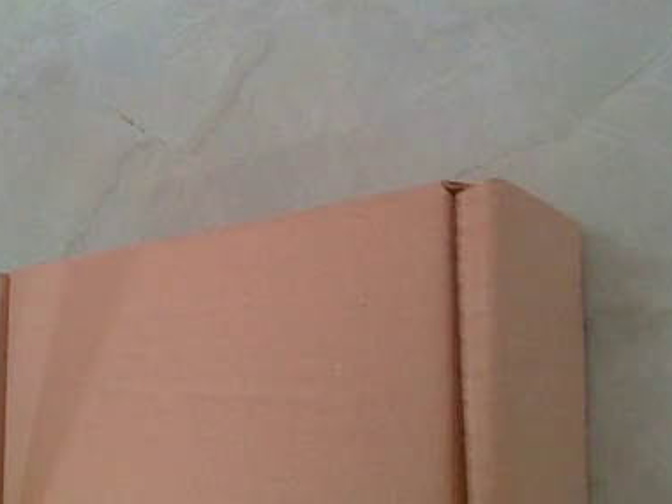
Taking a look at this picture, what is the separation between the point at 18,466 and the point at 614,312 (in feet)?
0.493

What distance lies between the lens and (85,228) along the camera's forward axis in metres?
0.249

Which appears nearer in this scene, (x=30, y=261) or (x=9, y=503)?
(x=9, y=503)

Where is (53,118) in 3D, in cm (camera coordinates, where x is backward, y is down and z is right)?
(-27.7, -5.5, -11.6)

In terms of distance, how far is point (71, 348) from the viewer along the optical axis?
166 millimetres

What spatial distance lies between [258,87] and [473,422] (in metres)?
0.133

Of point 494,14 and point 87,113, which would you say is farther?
point 87,113

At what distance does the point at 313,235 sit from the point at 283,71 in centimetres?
9.2

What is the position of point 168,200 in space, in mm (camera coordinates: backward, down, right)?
(-220, -17, -54)

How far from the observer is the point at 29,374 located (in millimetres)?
177

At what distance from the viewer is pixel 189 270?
0.139 meters

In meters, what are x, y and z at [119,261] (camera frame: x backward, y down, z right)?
(-0.156, 0.002, -0.050)

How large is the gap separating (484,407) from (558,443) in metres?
0.026

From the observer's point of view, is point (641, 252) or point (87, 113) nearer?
point (641, 252)

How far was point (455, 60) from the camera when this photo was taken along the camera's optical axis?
0.531ft

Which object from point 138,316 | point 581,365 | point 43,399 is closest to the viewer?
point 581,365

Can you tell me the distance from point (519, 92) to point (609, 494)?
81 millimetres

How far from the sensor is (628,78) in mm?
137

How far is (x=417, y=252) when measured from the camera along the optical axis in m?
0.106

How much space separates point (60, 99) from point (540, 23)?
0.200 metres

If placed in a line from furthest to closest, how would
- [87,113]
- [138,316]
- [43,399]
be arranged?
1. [87,113]
2. [43,399]
3. [138,316]

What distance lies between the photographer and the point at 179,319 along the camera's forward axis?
0.455ft

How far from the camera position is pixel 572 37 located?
0.146 metres
